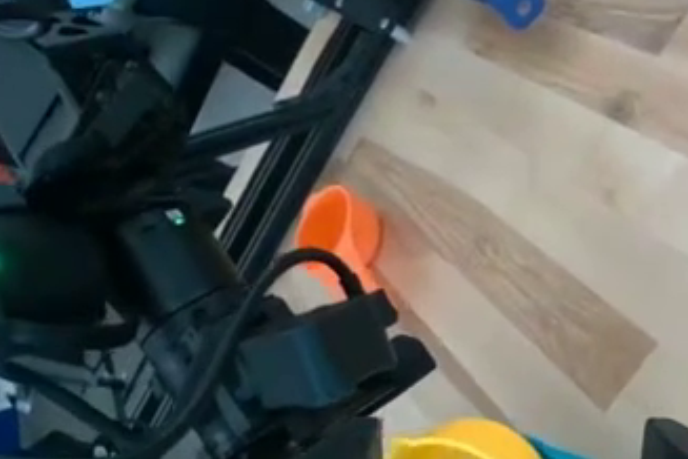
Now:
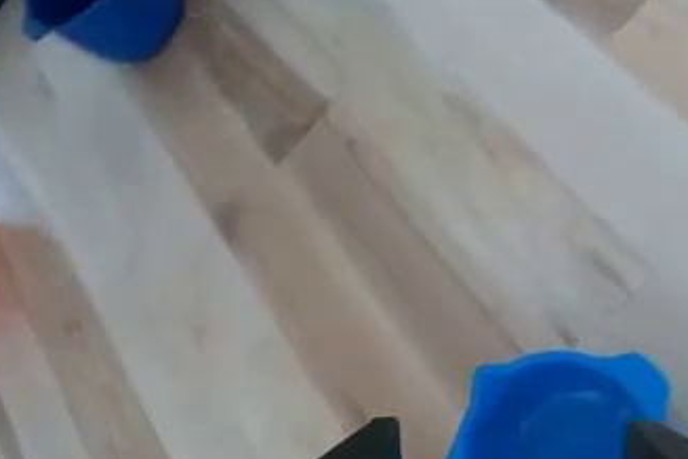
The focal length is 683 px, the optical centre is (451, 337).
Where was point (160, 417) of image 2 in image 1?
[582, 269]
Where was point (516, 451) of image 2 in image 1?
out of view
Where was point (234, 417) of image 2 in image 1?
[658, 239]
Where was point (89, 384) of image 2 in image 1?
[506, 273]
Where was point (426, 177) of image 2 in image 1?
out of view
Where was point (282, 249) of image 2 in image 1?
[678, 104]
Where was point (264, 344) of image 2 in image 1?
[676, 175]
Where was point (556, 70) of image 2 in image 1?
out of view
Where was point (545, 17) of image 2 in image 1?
out of view
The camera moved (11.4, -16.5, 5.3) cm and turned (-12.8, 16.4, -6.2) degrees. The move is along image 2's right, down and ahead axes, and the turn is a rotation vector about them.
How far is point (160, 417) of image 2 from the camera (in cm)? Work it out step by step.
Match in image 1: (582, 269)
Lens distortion: small
With the camera's turn undone = (582, 269) rotated by (12.8, -16.4, 6.2) degrees = (401, 115)
Shift in y = 115 - 417 = -302 px
Pixels from centre = 115 - 337 = -222 px
Depth = (focal length * move down - pixels from centre * move ahead) / shift = (683 * (-16.5) - (-222) * 5.3) / (-302) = (-11269.5 - (-1176.6)) / (-302) = -10092.9 / (-302) = 33.4 cm
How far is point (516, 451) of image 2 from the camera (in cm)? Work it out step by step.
Match in image 1: out of view, so can't triangulate
Depth: about 23.4 cm
